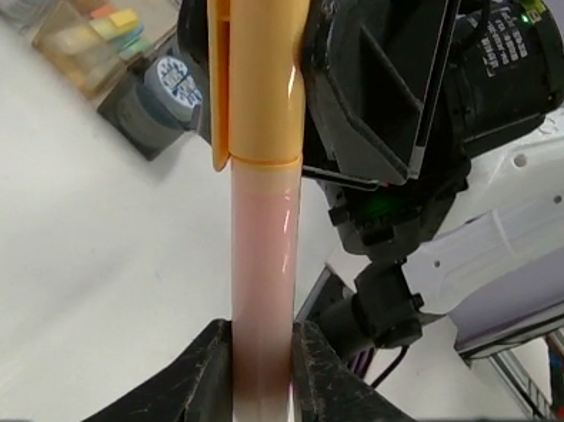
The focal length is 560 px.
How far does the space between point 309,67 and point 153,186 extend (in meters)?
0.476

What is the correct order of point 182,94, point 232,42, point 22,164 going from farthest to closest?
point 182,94, point 22,164, point 232,42

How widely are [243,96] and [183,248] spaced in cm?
45.7

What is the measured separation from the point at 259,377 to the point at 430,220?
22.1 cm

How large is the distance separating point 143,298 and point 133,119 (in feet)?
0.594

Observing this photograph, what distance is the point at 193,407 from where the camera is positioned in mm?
85

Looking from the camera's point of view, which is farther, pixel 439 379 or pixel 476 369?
pixel 476 369

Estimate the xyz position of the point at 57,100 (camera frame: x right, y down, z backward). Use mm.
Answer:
(-207, -101, -528)

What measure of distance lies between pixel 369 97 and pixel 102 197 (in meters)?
0.390

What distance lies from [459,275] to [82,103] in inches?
15.44

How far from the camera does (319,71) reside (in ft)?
0.408

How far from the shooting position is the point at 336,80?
13.6 centimetres

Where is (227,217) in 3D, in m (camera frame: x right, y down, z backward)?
(-0.061, 0.008, -0.628)

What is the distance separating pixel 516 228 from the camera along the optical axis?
46.7cm

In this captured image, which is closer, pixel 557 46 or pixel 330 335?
pixel 557 46

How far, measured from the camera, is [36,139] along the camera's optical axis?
48.6cm

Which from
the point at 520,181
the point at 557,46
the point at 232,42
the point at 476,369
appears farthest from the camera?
the point at 476,369

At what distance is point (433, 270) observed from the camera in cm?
51.7

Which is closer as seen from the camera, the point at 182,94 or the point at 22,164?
the point at 22,164

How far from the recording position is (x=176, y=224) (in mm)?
560

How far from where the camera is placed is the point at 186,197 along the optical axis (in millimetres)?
592

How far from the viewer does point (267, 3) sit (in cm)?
9.8

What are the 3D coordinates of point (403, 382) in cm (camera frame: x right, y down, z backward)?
(16.0, 22.7, -71.8)
